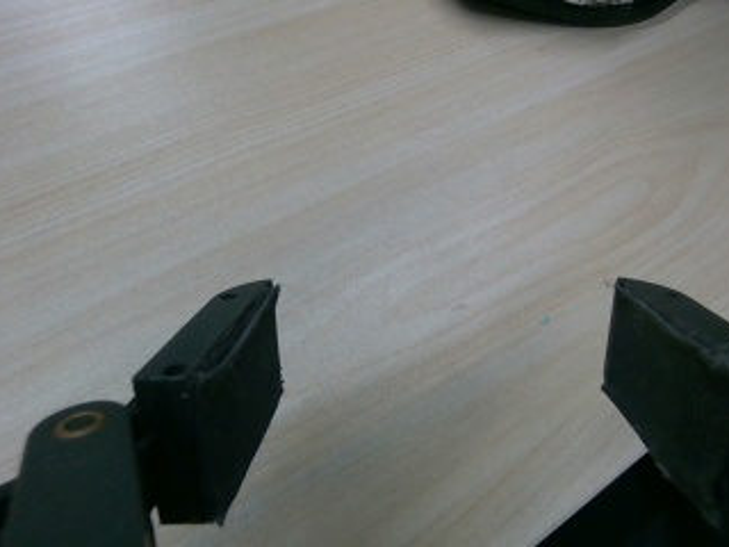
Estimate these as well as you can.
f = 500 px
- Ranking pixel (x=474, y=299) and pixel (x=718, y=197) by distance from the camera, which comes out farther?
- Pixel (x=718, y=197)
- Give an estimate of the distance between pixel (x=272, y=37) and pixel (x=718, y=197). Report lengths in mm. Write numbers in words.
- One hundred eighty-one millimetres
- how far away is pixel (x=272, y=37) from the camera in this shot
Report lengths in mm. Write numbers in words.
- One hundred ninety-eight millimetres
- How far back from the lens is pixel (x=76, y=263) (mm)? Write numbers in words.
- One hundred forty-nine millimetres
- Which object lies further away from the lens, pixel (x=386, y=436) or pixel (x=169, y=199)?
- Pixel (x=169, y=199)
